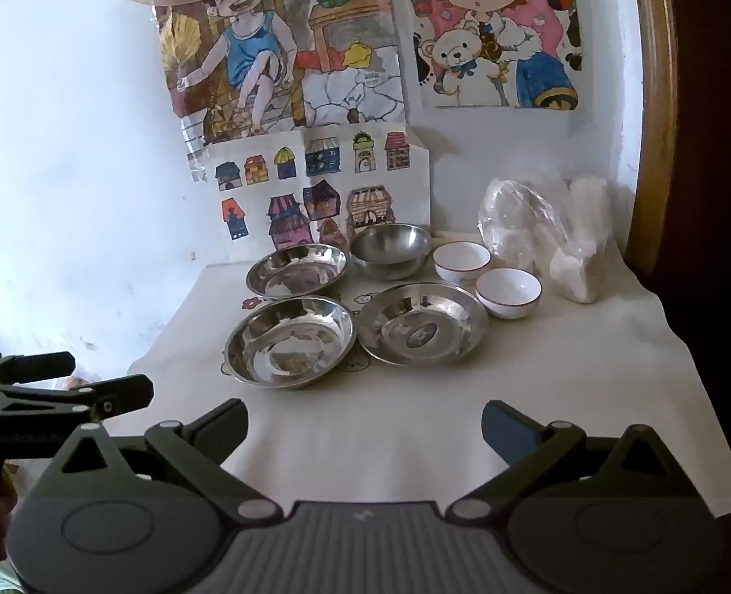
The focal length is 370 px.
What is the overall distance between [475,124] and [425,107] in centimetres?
8.2

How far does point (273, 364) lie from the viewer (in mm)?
434

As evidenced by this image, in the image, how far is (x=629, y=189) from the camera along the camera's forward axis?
487mm

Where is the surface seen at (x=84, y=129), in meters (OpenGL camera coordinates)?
(-0.573, 0.352, -0.527)

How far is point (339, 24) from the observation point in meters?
0.438

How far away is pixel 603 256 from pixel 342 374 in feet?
1.266

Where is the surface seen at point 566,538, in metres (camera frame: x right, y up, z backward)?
(0.031, -0.036, -0.040)

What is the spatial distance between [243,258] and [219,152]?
215mm

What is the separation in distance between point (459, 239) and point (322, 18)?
42.8 cm

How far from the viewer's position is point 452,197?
23.11 inches

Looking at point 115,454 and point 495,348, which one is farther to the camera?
point 495,348

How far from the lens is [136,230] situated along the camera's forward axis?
0.661m

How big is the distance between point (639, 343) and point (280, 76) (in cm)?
64.2

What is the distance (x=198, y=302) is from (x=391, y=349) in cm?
36.8

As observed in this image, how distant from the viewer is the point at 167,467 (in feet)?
0.211

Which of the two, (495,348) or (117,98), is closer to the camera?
(495,348)

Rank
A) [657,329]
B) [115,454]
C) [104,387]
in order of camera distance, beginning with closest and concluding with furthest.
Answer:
1. [115,454]
2. [104,387]
3. [657,329]

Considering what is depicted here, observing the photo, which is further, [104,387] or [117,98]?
[117,98]

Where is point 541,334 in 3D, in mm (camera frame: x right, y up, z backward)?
(221, -45, -423)

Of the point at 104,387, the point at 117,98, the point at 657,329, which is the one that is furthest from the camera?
the point at 117,98

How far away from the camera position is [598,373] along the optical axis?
35.4 centimetres

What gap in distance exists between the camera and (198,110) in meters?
0.518

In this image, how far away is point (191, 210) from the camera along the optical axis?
63.3cm
